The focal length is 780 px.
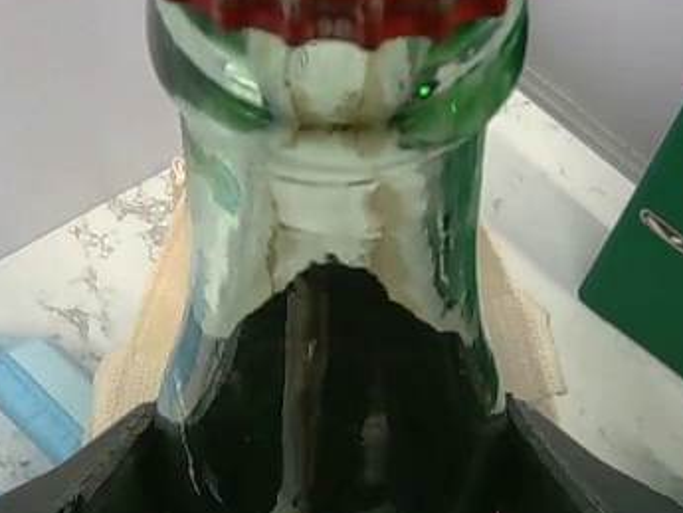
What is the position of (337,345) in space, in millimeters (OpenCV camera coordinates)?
(-1, 12, 102)

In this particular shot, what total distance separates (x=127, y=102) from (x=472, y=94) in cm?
54.7

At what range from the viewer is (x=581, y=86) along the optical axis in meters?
0.77

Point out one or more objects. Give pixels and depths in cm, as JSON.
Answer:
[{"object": "bottle", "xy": [333, 442], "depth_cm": 10.9}]

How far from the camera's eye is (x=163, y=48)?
83 millimetres

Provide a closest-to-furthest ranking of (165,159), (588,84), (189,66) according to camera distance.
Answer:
(189,66) < (165,159) < (588,84)

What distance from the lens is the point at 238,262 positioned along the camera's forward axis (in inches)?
3.90

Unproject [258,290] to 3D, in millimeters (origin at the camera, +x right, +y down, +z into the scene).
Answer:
(-11, 4, 100)

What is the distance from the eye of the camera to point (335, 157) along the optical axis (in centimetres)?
8.3

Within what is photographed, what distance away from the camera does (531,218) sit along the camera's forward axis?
65.6 cm

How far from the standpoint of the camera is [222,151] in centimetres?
8.7

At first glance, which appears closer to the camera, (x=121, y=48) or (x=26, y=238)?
(x=121, y=48)

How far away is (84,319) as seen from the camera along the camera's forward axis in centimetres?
58.0

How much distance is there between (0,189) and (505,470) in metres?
0.52

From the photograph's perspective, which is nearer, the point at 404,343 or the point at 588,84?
the point at 404,343

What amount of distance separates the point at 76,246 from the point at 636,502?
0.58 meters

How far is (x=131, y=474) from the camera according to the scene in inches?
4.37

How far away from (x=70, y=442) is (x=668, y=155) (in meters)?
0.39
